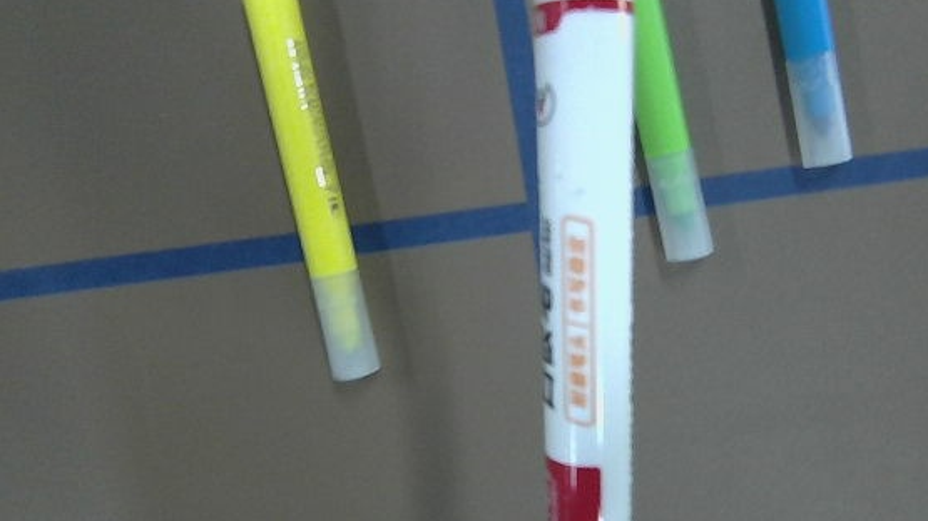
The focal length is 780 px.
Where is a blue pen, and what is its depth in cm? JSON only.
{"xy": [810, 0], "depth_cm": 23.7}
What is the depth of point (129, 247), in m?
0.26
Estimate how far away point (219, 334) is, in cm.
26.4
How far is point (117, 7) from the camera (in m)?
0.24
